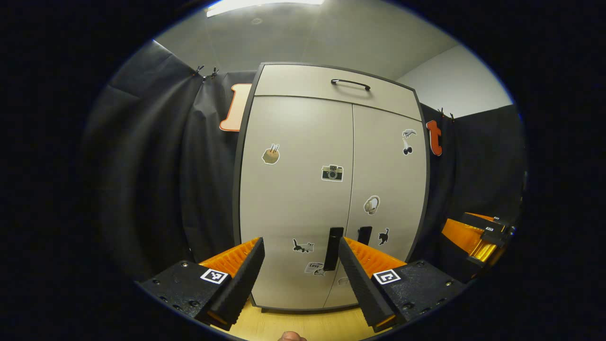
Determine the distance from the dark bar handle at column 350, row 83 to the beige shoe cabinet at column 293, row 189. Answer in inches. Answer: 14.0 in
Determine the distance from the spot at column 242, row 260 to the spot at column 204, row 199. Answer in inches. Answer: 24.3 in
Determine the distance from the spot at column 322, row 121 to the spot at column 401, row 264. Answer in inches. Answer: 13.0 in
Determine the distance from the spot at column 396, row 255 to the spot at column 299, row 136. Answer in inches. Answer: 18.5 in
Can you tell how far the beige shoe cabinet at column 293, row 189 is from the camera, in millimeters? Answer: 318 mm
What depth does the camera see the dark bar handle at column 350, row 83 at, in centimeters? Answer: 33.7 cm
